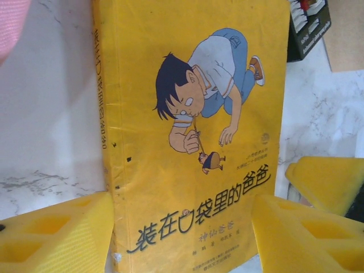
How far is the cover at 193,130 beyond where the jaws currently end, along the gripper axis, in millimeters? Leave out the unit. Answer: 56
